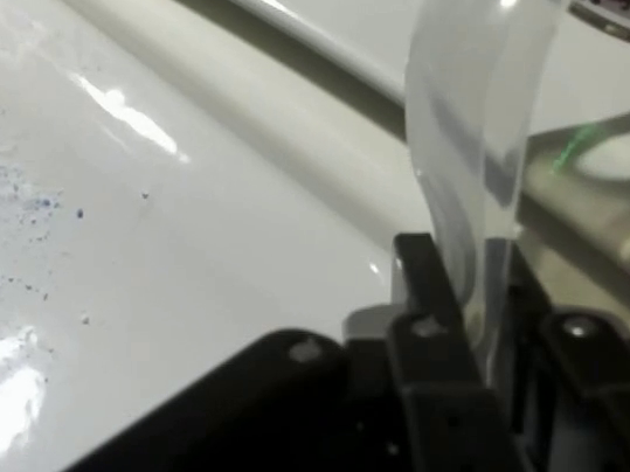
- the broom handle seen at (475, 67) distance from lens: 0.159 m.
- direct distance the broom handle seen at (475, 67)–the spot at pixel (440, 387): 0.073 m.
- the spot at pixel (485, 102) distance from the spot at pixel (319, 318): 0.069 m.
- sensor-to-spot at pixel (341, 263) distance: 0.200 m.
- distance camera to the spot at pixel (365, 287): 0.199 m.
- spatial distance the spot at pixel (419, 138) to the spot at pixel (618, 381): 0.071 m.
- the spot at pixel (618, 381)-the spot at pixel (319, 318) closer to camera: The spot at pixel (618, 381).
